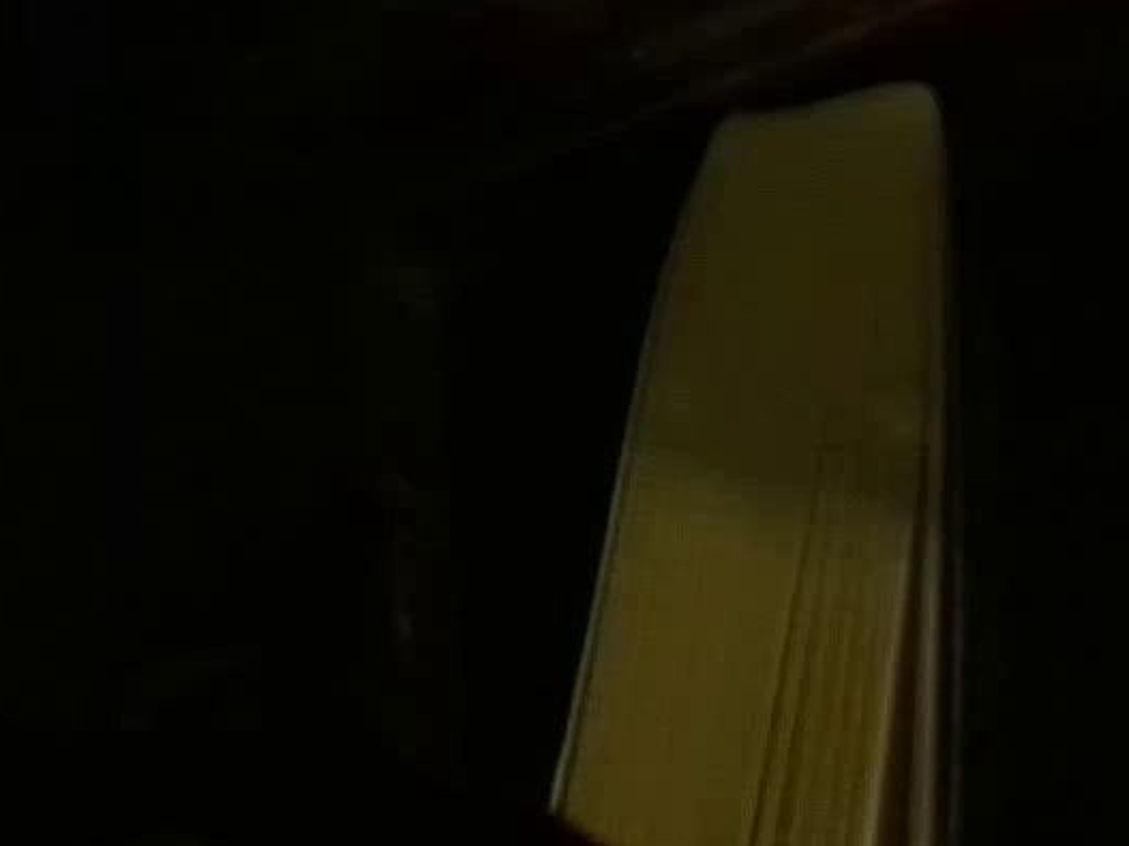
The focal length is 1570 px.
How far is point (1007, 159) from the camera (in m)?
0.200
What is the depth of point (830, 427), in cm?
18.2
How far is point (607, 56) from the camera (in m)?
0.182
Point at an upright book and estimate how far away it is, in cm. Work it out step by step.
Pixel: (789, 487)
Opposite edges: (616, 495), (935, 504)
Apparent size = sqrt((935 - 616)^2 + (504 - 495)^2) = 319 px
True size ≈ 3.7 cm
Distance from the camera = focal length * true size / apparent size = 1570 * 3.7 / 319 = 18.2 cm
